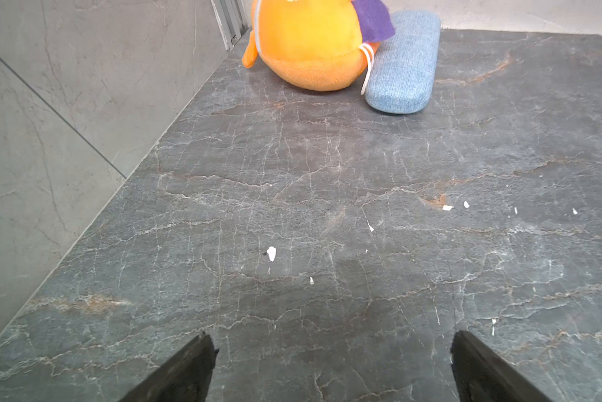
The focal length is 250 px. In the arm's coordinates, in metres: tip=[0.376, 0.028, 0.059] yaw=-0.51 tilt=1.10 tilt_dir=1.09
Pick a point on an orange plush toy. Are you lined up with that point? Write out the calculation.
Orange plush toy: pixel (308, 46)
Going straight down, the gripper lands at: (337, 366)
Gap right in the image: about -0.017 m
Gap up in the image: about 0.201 m
Image right, in the arm's axes = (cos(yaw), sin(yaw)) = (cos(-0.51), sin(-0.51)) = (0.873, -0.488)
Image up, in the arm's axes = (-sin(yaw), cos(yaw)) = (0.488, 0.873)
Move = gap right * image right + gap up * image up = -0.017 * (0.873, -0.488) + 0.201 * (0.488, 0.873) = (0.083, 0.184) m
Target = tip + move = (0.376, 0.028) + (0.083, 0.184) = (0.459, 0.212) m
Distance to move = sqrt(0.083^2 + 0.184^2) = 0.202 m
Lined up (within 0.02 m)? 0.202 >= 0.02, so no
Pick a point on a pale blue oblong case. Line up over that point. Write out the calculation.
Pale blue oblong case: pixel (404, 61)
Going straight down, the gripper lands at: (337, 366)
Gap right in the image: about 0.065 m
Gap up in the image: about 0.217 m
Image right, in the arm's axes = (cos(yaw), sin(yaw)) = (cos(-0.51), sin(-0.51)) = (0.873, -0.488)
Image up, in the arm's axes = (-sin(yaw), cos(yaw)) = (0.488, 0.873)
Move = gap right * image right + gap up * image up = 0.065 * (0.873, -0.488) + 0.217 * (0.488, 0.873) = (0.163, 0.158) m
Target = tip + move = (0.376, 0.028) + (0.163, 0.158) = (0.539, 0.186) m
Distance to move = sqrt(0.163^2 + 0.158^2) = 0.227 m
Already lined up (within 0.02 m)? 0.227 >= 0.02, so no
